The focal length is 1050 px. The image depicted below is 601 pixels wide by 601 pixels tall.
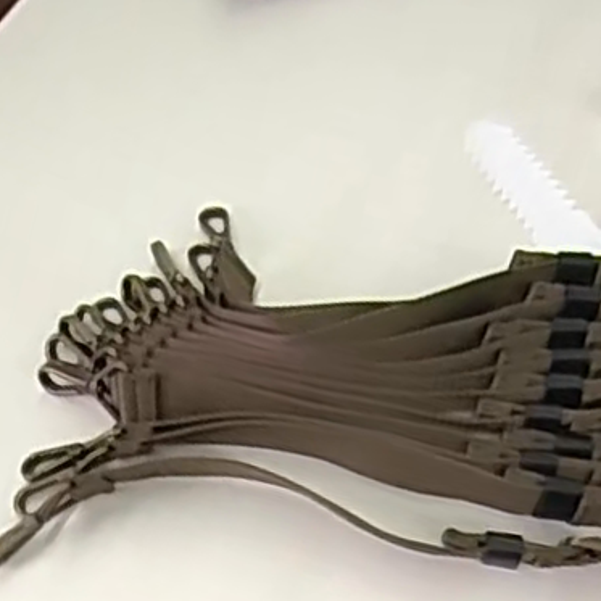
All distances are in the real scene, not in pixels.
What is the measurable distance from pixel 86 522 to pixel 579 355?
0.911ft

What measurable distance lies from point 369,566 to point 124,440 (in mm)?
144

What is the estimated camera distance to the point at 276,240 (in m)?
0.67

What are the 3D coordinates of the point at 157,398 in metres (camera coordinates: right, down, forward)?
(-0.078, 0.054, 0.568)

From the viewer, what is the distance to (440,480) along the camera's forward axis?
0.55 meters

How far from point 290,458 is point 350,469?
3.3cm

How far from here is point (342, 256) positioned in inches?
26.05

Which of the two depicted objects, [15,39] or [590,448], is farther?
[15,39]

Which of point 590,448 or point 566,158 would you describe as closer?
point 590,448

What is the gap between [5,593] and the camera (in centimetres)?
53.1

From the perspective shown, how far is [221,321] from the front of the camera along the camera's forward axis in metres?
0.58

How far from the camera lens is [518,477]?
1.712 feet

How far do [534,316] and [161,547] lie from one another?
0.765ft

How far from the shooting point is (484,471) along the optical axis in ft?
1.74

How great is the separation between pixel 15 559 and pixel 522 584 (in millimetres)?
264

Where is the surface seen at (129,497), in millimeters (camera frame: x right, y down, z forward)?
(-93, 107, 565)

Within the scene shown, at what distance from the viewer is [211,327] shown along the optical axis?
582 mm

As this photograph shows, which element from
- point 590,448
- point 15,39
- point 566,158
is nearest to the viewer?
point 590,448

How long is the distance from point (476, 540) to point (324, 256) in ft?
0.74

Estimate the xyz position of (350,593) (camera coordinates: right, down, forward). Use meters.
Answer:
(0.026, 0.150, 0.525)

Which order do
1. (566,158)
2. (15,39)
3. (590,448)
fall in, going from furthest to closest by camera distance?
(15,39) > (566,158) > (590,448)

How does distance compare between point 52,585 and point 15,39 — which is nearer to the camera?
point 52,585

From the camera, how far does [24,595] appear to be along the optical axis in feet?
1.74
